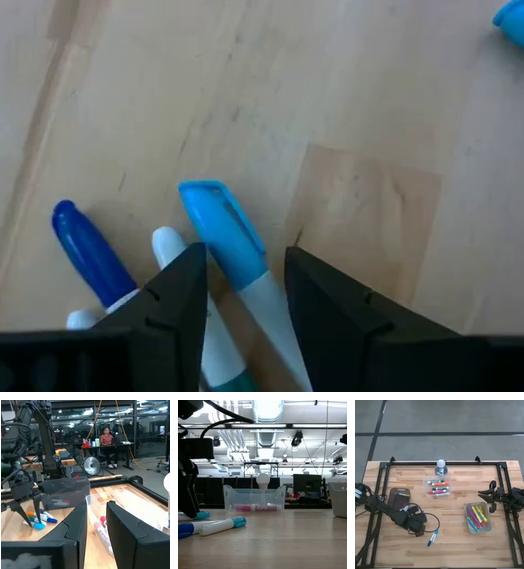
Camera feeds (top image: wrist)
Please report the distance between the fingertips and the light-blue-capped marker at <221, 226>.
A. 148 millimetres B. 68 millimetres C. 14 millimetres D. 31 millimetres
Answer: C
